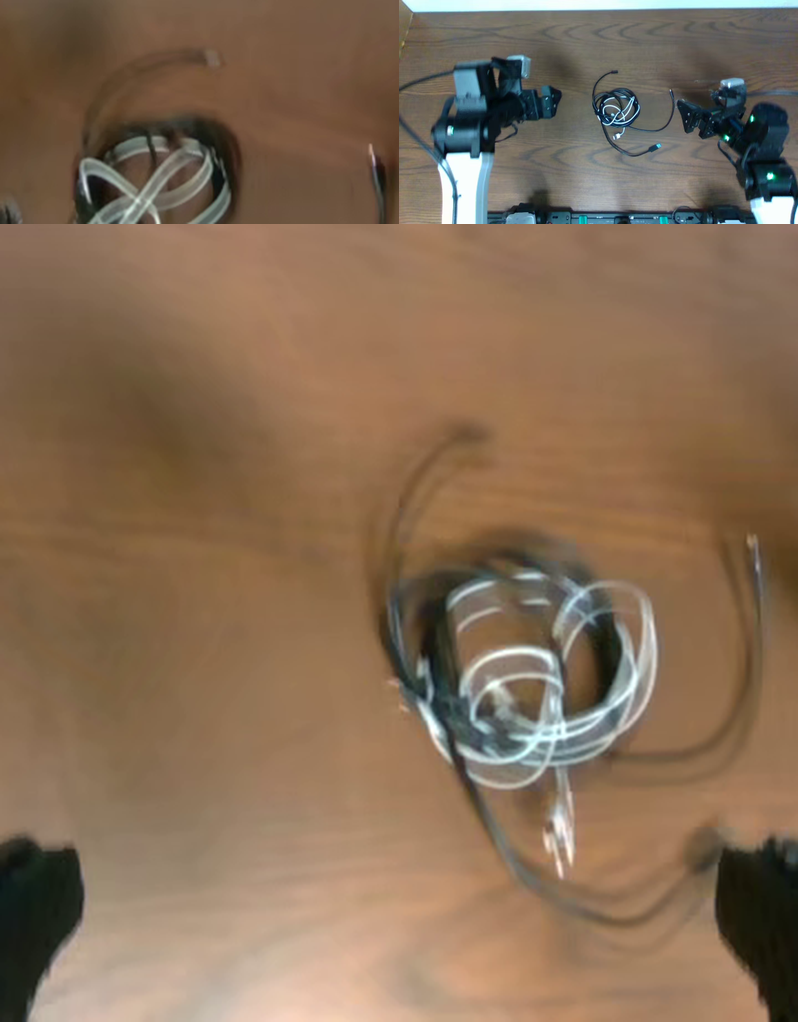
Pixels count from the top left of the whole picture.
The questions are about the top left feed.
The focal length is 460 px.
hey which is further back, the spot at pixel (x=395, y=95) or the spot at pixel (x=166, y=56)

spot at pixel (x=166, y=56)

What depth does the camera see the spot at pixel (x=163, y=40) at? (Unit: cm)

49.8

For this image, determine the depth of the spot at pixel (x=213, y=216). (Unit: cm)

37.5

